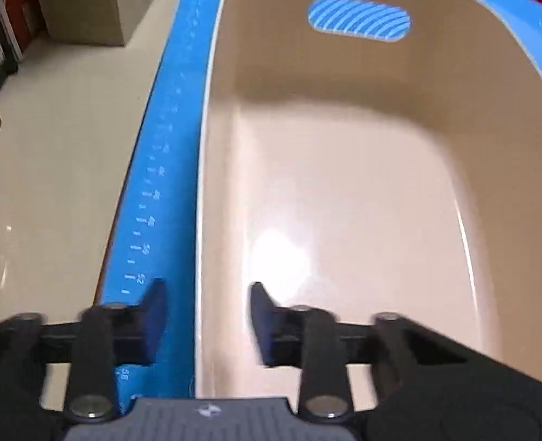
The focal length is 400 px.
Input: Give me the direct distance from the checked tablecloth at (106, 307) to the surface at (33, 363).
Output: I can't tell, because I don't see any checked tablecloth.
Input: What's the depth of the beige bin at (534, 142) in this frame?
Output: 21.3 centimetres.
